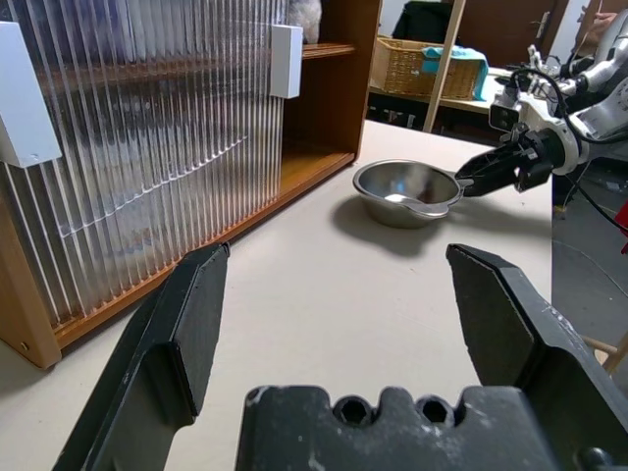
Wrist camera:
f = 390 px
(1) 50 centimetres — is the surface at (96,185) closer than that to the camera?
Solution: Yes
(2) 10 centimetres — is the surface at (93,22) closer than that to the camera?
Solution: No
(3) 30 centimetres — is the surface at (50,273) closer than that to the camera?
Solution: Yes
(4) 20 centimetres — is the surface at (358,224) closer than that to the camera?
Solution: No
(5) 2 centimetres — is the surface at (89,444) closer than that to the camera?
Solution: No
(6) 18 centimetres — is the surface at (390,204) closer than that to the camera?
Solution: No
